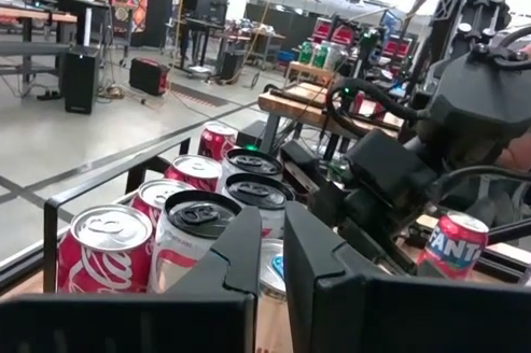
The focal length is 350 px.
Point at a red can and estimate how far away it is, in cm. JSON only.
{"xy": [457, 243], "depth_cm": 49.4}
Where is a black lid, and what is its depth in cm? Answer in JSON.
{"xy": [200, 211], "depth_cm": 22.3}
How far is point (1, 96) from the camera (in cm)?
347.9
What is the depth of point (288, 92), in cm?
200.8
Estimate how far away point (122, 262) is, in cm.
22.3
